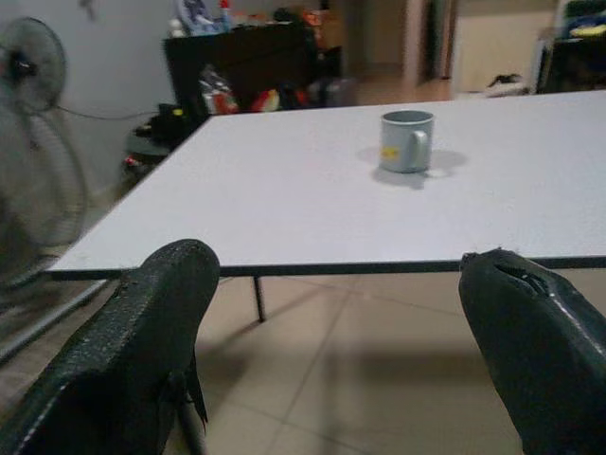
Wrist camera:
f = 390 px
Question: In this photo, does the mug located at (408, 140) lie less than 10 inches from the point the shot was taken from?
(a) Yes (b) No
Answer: b

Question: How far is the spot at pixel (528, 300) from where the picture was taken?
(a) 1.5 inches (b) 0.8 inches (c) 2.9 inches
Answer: c

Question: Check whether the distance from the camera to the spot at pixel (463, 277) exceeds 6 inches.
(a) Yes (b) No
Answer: b

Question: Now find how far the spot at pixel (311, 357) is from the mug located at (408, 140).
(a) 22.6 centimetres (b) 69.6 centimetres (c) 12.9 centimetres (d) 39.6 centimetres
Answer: b

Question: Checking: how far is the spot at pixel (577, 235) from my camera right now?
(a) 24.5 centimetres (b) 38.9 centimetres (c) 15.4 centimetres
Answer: b

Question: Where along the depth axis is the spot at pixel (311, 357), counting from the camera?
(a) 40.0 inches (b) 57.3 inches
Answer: a

